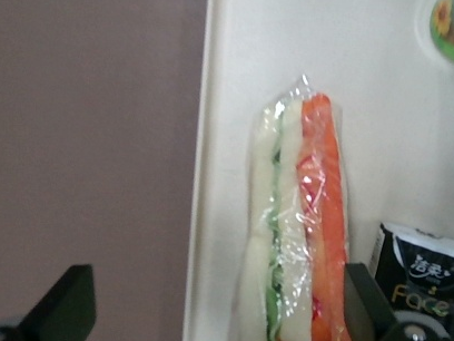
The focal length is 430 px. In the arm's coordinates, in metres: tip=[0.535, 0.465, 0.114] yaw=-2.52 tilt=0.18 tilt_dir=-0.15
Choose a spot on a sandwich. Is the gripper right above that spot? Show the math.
Sandwich: pixel (295, 222)
Going straight down, the gripper lands at: (245, 228)
Error right in the image ≈ 0.025 m
Error up in the image ≈ 0.003 m
Image right, in the arm's axes = (cos(yaw), sin(yaw)) = (cos(-2.52), sin(-2.52)) = (-0.813, -0.582)
Image up, in the arm's axes = (-sin(yaw), cos(yaw)) = (0.582, -0.813)
Move = error right × image right + error up × image up = 0.025 × (-0.813, -0.582) + 0.003 × (0.582, -0.813) = (-0.019, -0.017) m
New position = tip + move = (0.535, 0.465) + (-0.019, -0.017) = (0.516, 0.448) m
Length of the move = √((-0.019)² + (-0.017)²) = 0.025 m
Lined up (within 0.02 m)? 0.025 ≥ 0.02, so no
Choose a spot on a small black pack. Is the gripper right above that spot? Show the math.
Small black pack: pixel (425, 274)
Going straight down, the gripper lands at: (245, 228)
Error right in the image ≈ 0.094 m
Error up in the image ≈ -0.033 m
Image right, in the arm's axes = (cos(yaw), sin(yaw)) = (cos(-2.52), sin(-2.52)) = (-0.813, -0.582)
Image up, in the arm's axes = (-sin(yaw), cos(yaw)) = (0.582, -0.813)
Move = error right × image right + error up × image up = 0.094 × (-0.813, -0.582) + (-0.033) × (0.582, -0.813) = (-0.096, -0.028) m
New position = tip + move = (0.535, 0.465) + (-0.096, -0.028) = (0.439, 0.437) m
Length of the move = √((-0.096)² + (-0.028)²) = 0.100 m
Lined up (within 0.02 m)? 0.100 ≥ 0.02, so no
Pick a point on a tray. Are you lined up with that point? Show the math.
Tray: pixel (378, 122)
Going straight down, the gripper lands at: (245, 228)
Error right in the image ≈ 0.074 m
Error up in the image ≈ 0.050 m
Image right, in the arm's axes = (cos(yaw), sin(yaw)) = (cos(-2.52), sin(-2.52)) = (-0.813, -0.582)
Image up, in the arm's axes = (-sin(yaw), cos(yaw)) = (0.582, -0.813)
Move = error right × image right + error up × image up = 0.074 × (-0.813, -0.582) + 0.050 × (0.582, -0.813) = (-0.031, -0.084) m
New position = tip + move = (0.535, 0.465) + (-0.031, -0.084) = (0.504, 0.381) m
Length of the move = √((-0.031)² + (-0.084)²) = 0.090 m
Lined up (within 0.02 m)? 0.090 ≥ 0.02, so no
